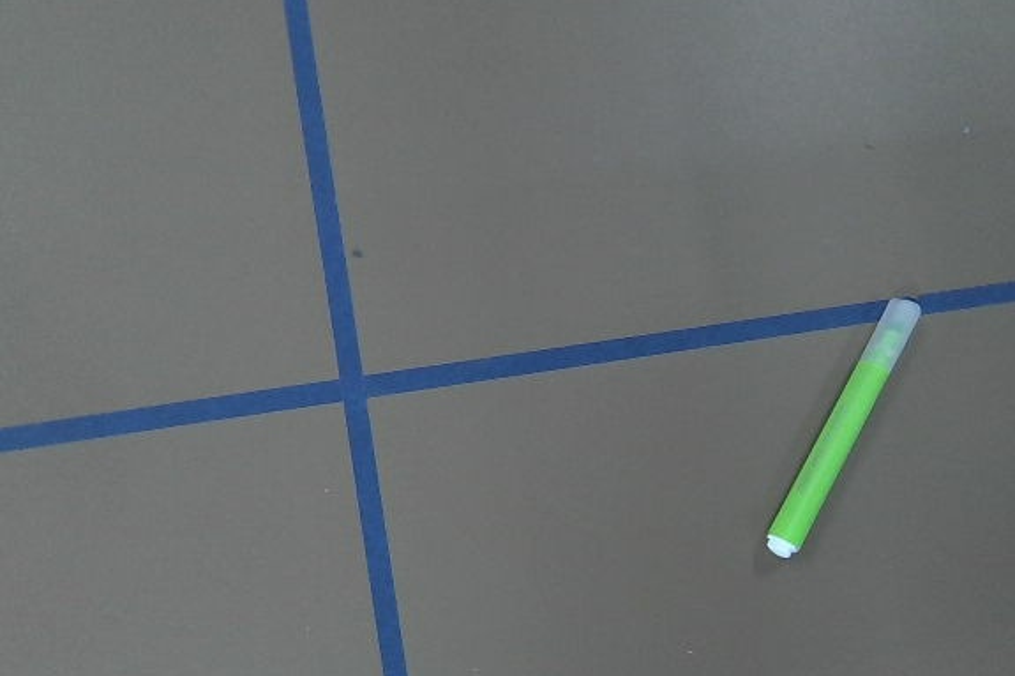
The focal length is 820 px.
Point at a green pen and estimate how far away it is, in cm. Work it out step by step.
Pixel: (837, 438)
Endpoints: (776, 553), (910, 300)
Size in the image = sqrt((910 - 776)^2 + (553 - 300)^2) = 286 px
True size: about 13.7 cm
Depth = focal length * true size / size in the image = 820 * 13.7 / 286 = 39.3 cm
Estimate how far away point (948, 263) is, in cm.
40.5
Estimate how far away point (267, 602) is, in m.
0.354
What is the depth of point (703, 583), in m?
0.379
